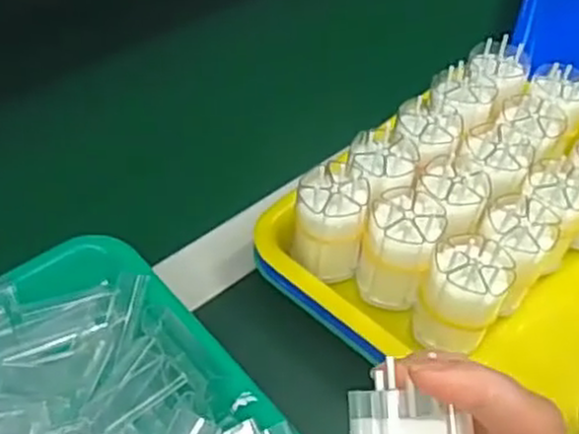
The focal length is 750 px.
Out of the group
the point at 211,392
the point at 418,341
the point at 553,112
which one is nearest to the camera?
the point at 211,392

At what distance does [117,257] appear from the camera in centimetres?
41.3

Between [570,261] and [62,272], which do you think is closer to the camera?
[62,272]

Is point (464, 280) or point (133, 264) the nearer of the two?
point (464, 280)

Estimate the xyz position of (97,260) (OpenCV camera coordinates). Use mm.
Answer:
(-106, 24, 410)

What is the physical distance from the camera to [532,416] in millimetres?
210

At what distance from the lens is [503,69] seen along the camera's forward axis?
481mm

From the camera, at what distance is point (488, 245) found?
383 millimetres

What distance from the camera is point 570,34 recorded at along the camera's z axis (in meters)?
0.670

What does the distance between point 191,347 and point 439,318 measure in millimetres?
129

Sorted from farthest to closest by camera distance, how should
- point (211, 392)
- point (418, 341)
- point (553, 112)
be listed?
1. point (553, 112)
2. point (418, 341)
3. point (211, 392)

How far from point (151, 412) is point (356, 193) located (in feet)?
0.503

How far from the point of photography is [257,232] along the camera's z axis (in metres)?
0.420

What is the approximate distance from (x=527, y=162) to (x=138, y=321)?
0.233 meters

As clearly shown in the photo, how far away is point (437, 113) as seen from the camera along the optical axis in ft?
1.459

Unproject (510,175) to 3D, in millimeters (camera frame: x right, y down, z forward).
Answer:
(126, -24, 426)

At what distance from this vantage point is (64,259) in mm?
405

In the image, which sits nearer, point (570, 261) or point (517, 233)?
point (517, 233)

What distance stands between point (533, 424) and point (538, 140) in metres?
0.265

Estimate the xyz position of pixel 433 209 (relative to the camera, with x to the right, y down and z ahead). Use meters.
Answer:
(0.076, -0.004, 0.392)

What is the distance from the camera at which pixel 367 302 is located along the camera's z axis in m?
0.424

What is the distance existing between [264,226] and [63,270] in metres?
0.113
